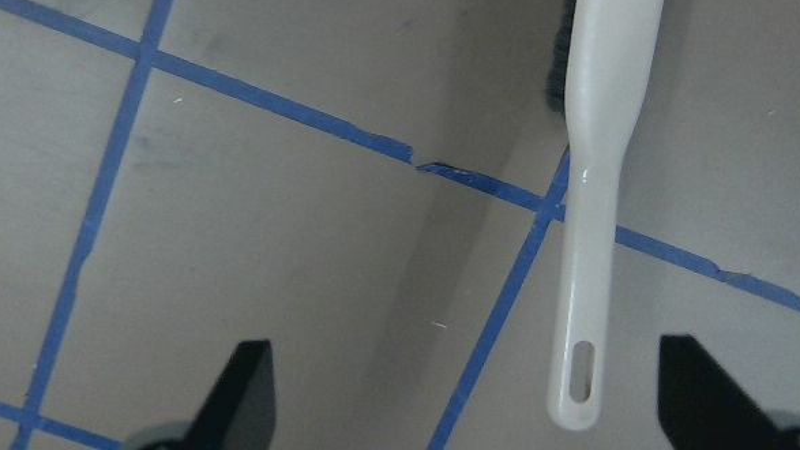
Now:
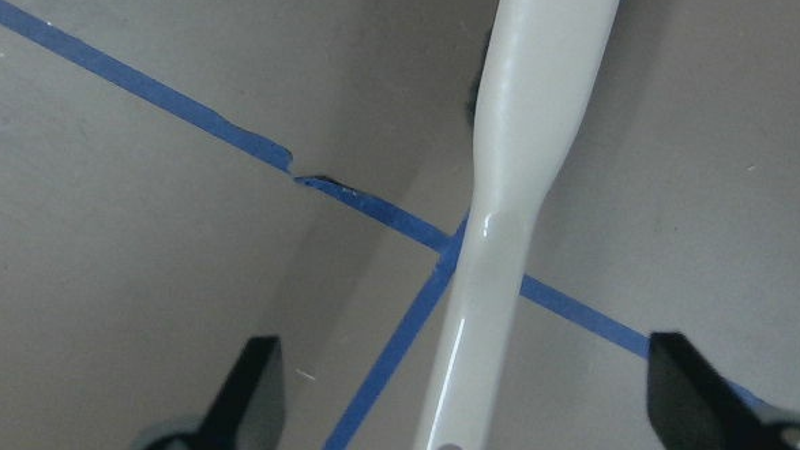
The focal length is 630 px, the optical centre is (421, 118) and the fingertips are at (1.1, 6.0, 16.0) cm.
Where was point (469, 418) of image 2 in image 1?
[593, 320]
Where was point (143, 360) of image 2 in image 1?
[309, 330]
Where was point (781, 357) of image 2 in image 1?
out of view
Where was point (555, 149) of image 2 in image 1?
[628, 114]
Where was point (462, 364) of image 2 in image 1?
[582, 281]
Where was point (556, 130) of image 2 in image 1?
[627, 99]
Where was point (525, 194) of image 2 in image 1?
[611, 149]
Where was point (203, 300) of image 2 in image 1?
[352, 275]
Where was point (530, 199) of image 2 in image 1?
[616, 153]
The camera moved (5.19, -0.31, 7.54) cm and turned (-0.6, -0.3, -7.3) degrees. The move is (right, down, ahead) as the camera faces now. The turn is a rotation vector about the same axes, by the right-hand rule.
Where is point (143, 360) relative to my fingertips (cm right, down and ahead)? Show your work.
Same point in image 1: (309, 330)
Lens distortion: small
With the camera's turn undone = (309, 330) rotated by (0.6, 0.3, 7.3) degrees = (287, 307)
Disparity in x = 287 - 143 = 144 px
Pixels from centre = 287 - 421 = -134 px
Depth = (focal length × move right - pixels from centre × move ahead) / disparity = (630 × 5.19 - (-134) × 7.54) / 144 = (3269.7 - (-1010.36)) / 144 = 4280.06 / 144 = 29.7 cm
Right of the camera = (x - centre x) × depth / focal length = (143 - 421) × 29.7 / 630 = -13.1 cm
Down from the camera = (y - centre y) × depth / focal length = (360 - 118) × 29.7 / 630 = 11.4 cm
Offset = (right, down, depth) - fingertips = (-13.1, 11.4, 29.7) - (1.1, 6.0, 16.0) = (-14.2, 5.4, 13.7) cm
Between the fingers? no
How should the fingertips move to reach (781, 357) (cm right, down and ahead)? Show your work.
Same point in image 1: out of view, so can't triangulate
Depth ≈ 29.1 cm
Right of the camera = (x - centre x) × depth / focal length = (781 - 421) × 29.1 / 630 = 16.6 cm
Down from the camera = (y - centre y) × depth / focal length = (357 - 118) × 29.1 / 630 = 11.0 cm
Offset = (right, down, depth) - fingertips = (16.6, 11.0, 29.1) - (1.1, 6.0, 16.0) = (15.5, 5.0, 13.1) cm
Between the fingers? no
